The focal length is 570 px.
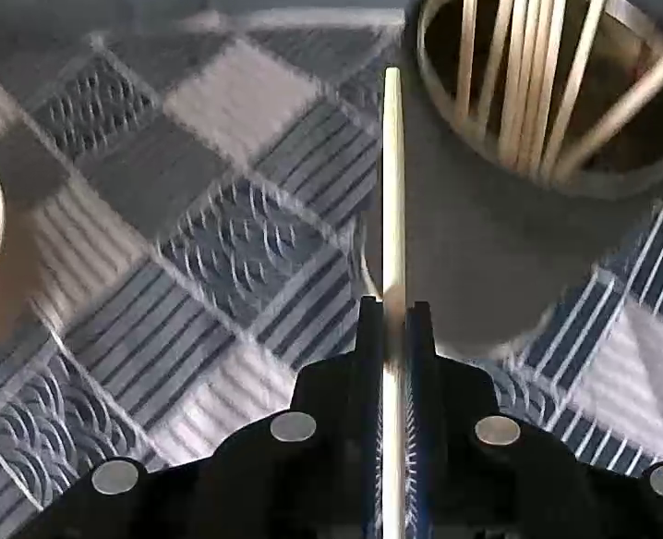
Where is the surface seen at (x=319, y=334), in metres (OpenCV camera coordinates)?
(-0.006, 0.033, 0.291)

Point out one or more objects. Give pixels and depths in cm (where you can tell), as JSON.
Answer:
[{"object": "dark cylindrical holder", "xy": [539, 214], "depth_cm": 15.6}, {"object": "patterned blue-and-white tablecloth", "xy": [225, 223], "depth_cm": 31.5}, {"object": "chopstick", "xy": [391, 177]}]

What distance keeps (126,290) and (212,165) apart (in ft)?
0.298

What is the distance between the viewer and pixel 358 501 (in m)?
0.076

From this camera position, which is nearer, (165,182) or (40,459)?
(40,459)

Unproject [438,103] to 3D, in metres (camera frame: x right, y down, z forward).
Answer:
(0.030, -0.046, 0.152)

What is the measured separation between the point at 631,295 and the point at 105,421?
29.8 centimetres

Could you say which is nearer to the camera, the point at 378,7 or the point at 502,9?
the point at 502,9

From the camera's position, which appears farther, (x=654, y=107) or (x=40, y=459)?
(x=40, y=459)

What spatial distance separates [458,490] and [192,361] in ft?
0.742

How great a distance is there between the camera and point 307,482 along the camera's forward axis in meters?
0.080

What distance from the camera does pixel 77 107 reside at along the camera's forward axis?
34.3 cm

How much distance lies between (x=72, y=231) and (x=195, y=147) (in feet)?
0.298

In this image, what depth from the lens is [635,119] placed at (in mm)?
192

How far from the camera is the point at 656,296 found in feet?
0.988

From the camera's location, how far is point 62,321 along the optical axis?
0.943ft

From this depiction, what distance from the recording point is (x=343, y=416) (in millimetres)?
88

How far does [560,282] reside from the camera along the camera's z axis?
20.8 cm
